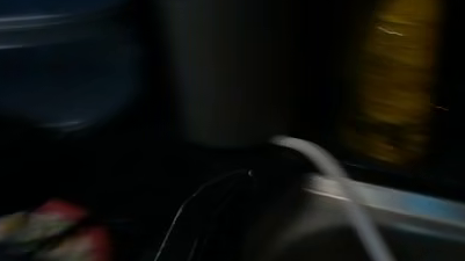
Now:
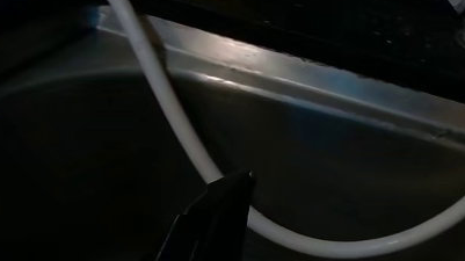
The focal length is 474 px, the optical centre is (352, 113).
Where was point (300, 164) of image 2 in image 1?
out of view
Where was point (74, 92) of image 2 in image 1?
[314, 245]
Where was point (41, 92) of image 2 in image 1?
[295, 248]
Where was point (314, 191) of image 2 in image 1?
out of view
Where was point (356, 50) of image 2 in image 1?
out of view
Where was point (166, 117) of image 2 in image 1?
[375, 260]
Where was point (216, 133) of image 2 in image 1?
out of view
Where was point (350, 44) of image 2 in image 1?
out of view
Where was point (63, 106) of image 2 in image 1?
[307, 257]
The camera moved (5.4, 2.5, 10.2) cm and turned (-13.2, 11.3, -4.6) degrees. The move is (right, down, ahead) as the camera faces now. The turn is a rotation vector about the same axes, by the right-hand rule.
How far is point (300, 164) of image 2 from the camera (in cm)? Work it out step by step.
In image 1: out of view, so can't triangulate
Depth ≈ 32.1 cm
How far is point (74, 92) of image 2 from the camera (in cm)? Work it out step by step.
In image 1: (314, 245)
Lens distortion: small
With the camera's turn undone = (314, 245) rotated by (13.2, -11.3, 4.6) degrees = (214, 128)
Disparity in x = 214 - 74 = 140 px
Pixels from centre = 214 - 352 = -138 px
Depth = (focal length · move right - pixels from centre · move ahead) / disparity = (474 · 5.4 - (-138) · 10.2) / 140 = (2559.6 - (-1407.6)) / 140 = 3967.2 / 140 = 28.3 cm
